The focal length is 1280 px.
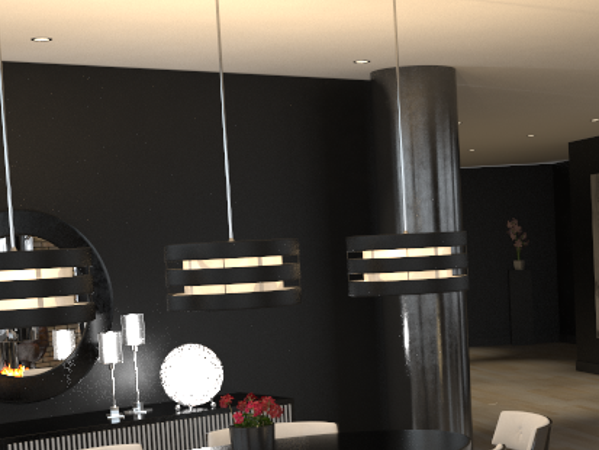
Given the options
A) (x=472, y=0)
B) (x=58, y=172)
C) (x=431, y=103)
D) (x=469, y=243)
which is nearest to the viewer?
(x=472, y=0)

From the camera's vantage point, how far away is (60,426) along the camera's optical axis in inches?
269

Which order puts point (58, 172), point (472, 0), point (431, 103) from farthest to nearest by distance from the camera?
1. point (431, 103)
2. point (58, 172)
3. point (472, 0)

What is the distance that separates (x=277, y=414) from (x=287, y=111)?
3.48 meters

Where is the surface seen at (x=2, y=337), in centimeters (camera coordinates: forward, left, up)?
(711, 161, -62)

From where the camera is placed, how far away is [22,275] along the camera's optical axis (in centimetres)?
446

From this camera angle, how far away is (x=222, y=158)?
7.98 m

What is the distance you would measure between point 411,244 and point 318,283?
298 cm

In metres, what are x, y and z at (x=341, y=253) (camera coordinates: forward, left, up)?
(8.46, -0.28, -0.19)

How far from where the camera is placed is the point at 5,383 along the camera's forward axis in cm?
710

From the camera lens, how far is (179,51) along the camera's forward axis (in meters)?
7.15

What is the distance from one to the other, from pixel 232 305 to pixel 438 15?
2.17 m

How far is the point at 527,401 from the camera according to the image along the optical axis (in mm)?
12551

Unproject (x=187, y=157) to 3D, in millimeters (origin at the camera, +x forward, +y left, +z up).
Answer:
(7845, 663, 397)

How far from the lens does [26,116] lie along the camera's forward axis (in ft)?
23.9

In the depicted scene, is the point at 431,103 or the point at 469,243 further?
the point at 469,243

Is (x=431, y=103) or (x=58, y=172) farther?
(x=431, y=103)

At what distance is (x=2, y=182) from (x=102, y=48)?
93 cm

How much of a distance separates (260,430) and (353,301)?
136 inches

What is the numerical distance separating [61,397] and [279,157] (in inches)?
81.2

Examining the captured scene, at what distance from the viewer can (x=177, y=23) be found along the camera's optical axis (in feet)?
20.7

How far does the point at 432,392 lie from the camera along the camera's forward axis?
802cm
